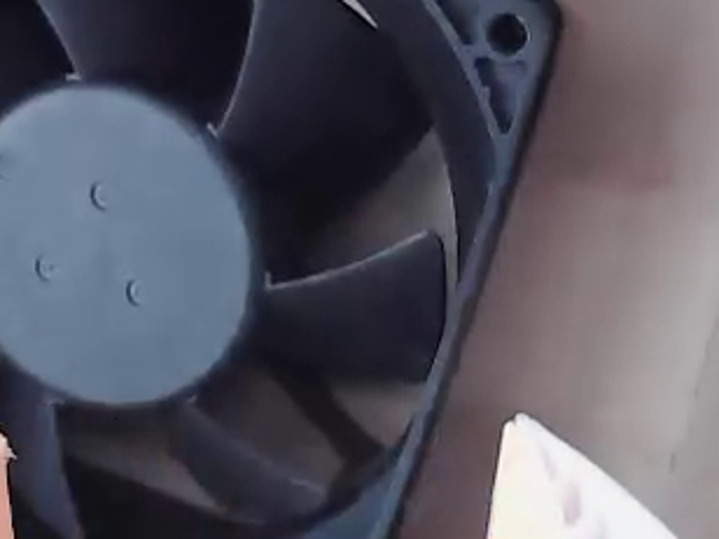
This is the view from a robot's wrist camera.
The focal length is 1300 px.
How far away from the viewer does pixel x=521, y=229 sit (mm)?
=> about 179 mm
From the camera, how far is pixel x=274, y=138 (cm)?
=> about 15.7 cm
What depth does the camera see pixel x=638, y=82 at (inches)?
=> about 6.7 in
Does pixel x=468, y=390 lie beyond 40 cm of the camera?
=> no
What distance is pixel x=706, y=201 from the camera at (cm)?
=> about 17.2 cm
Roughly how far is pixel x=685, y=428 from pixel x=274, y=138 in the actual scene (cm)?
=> about 7.2 cm
